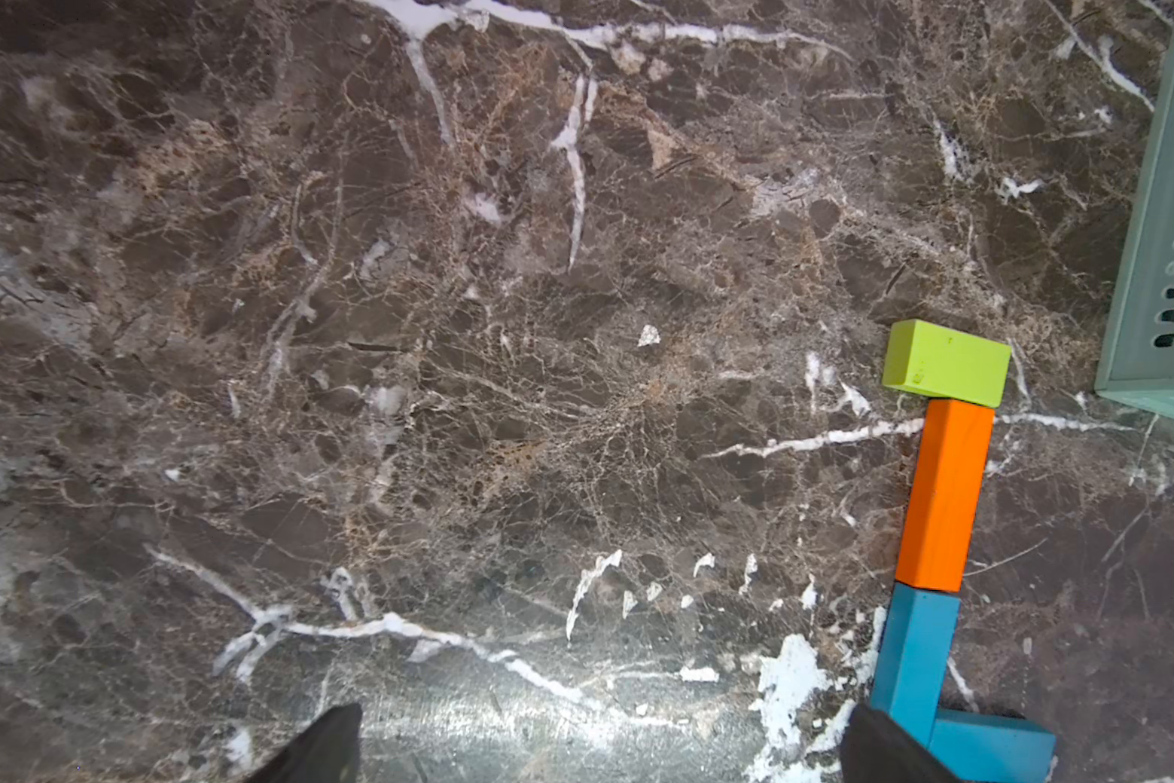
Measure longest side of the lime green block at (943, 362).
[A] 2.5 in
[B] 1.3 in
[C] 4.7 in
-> [A]
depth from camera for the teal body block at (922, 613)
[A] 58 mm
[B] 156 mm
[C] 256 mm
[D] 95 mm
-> [C]
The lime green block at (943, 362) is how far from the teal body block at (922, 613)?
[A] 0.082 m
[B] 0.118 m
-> [B]
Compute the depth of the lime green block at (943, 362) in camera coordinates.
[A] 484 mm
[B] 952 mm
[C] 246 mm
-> [C]
